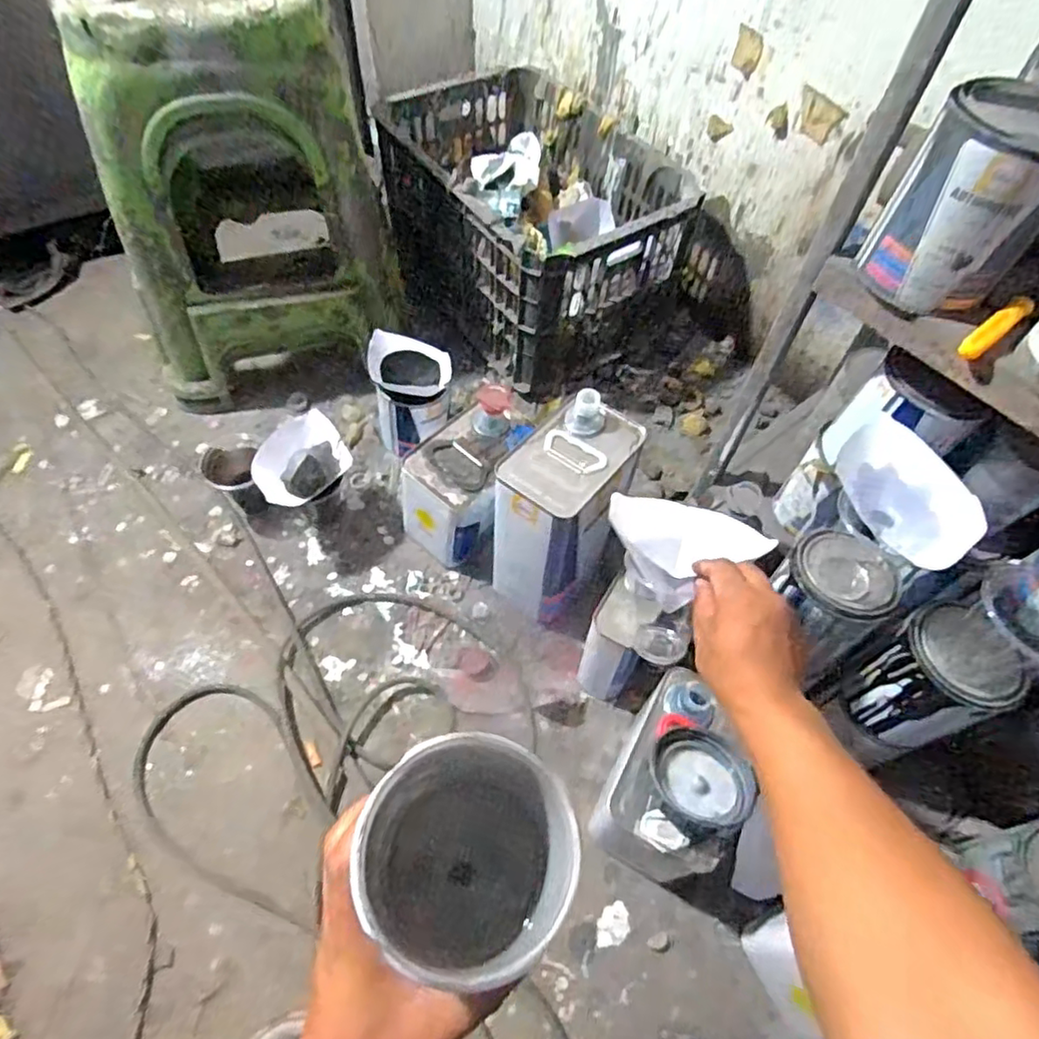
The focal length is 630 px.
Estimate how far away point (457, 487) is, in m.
0.80
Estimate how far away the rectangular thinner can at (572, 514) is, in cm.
77.9
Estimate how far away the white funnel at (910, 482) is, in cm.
54.3
